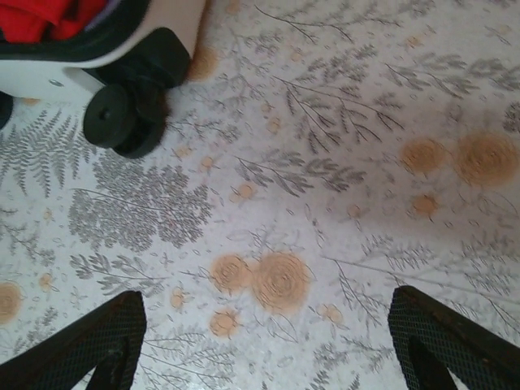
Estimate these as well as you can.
the floral cloth at (333, 166) ahead of fingertips along the tool axis: 0.16 meters
alignment offset from the gripper axis to the red cloth at (28, 20): Left by 0.20 meters, up by 0.09 meters
gripper lateral delta to the floral cloth at (333, 166): Right by 0.05 meters
the red cloth at (28, 20) along-axis distance ahead of gripper: 0.23 meters
